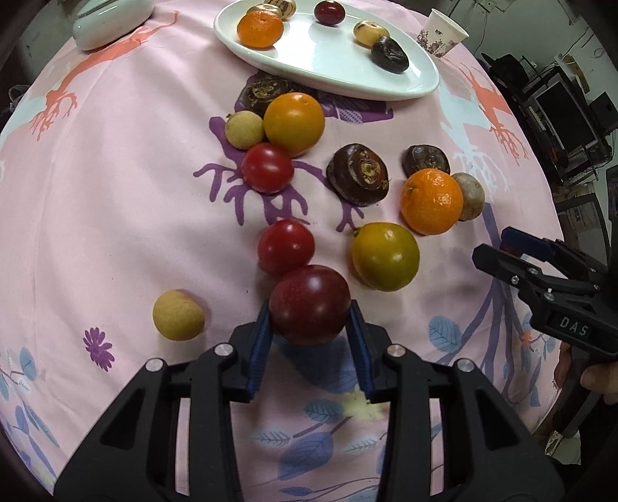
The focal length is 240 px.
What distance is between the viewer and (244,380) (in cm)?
6.5

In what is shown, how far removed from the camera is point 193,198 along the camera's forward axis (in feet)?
0.44

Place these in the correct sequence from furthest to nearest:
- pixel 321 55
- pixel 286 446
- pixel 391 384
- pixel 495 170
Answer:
pixel 495 170
pixel 321 55
pixel 286 446
pixel 391 384

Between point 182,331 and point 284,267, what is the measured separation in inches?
2.51

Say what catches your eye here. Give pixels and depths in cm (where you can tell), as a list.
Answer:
- dark red plum (309, 303): 9.8 cm
- white lidded bowl (112, 19)
- yellow-green citrus (384, 254): 12.2 cm
- red tomato (286, 247): 12.1 cm
- white oval plate (340, 65): 19.2 cm

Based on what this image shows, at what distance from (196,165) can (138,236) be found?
2.37 inches

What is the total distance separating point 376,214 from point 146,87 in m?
0.23

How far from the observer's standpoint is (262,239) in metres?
0.12

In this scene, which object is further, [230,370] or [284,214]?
[284,214]

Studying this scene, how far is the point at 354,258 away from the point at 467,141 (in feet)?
0.74

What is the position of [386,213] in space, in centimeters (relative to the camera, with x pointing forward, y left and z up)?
(16.4, -5.5, 2.3)

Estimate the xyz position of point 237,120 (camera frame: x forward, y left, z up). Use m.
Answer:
(0.130, 0.045, 0.079)

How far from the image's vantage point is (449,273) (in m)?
0.17

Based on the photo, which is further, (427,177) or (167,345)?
(427,177)

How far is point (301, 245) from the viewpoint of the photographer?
12.2 cm

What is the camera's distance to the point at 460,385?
5.3cm

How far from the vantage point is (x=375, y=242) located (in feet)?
0.41

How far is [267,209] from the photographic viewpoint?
143 millimetres
